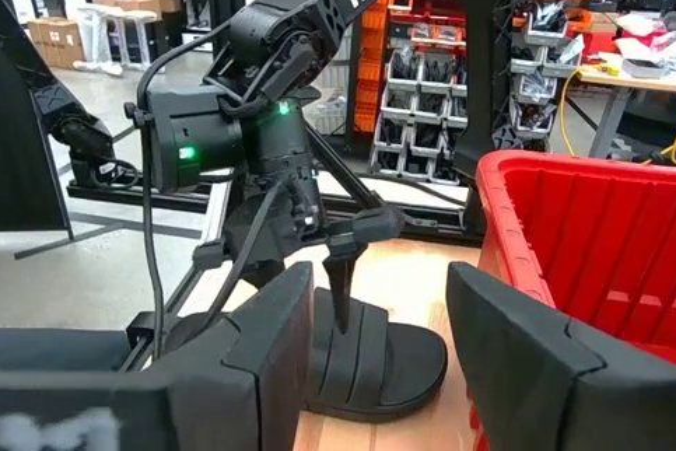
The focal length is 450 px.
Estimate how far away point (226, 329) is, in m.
0.07
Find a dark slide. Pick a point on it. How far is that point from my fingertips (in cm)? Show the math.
Where the fingertips would meet: pixel (379, 279), depth ~ 10.9 cm
Dark slide: pixel (378, 366), depth ~ 39.3 cm
Forward = object depth - fingertip depth = 39.3 - 10.9 = 28.4 cm
Right of the fingertips ~ 2.7 cm
Down from the fingertips ~ 12.4 cm
Total distance = sqrt(forward**2 + right**2 + down**2) = sqrt(28.4**2 + 2.7**2 + 12.4**2) = 31.1 cm
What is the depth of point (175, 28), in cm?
485.8
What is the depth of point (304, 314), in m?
0.09
